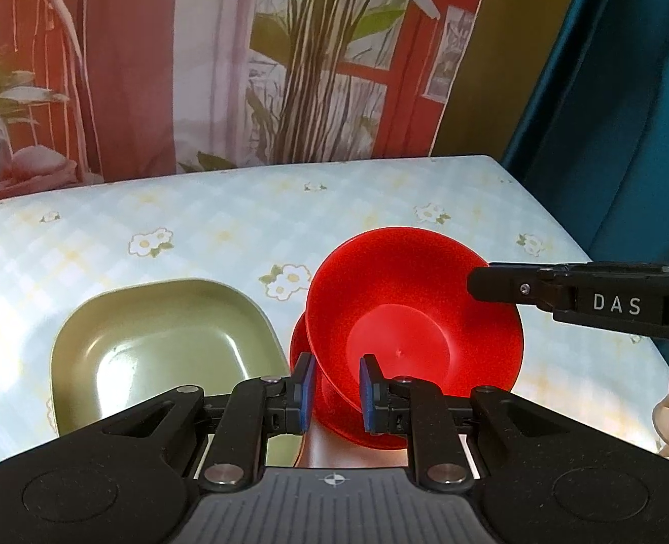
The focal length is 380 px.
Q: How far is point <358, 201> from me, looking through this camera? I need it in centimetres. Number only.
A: 40.1
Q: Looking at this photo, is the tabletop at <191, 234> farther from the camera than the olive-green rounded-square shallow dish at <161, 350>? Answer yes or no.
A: yes
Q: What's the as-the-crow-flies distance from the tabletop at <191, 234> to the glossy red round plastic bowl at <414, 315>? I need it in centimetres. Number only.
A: 21.4
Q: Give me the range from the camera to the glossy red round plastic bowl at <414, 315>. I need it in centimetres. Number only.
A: 21.4
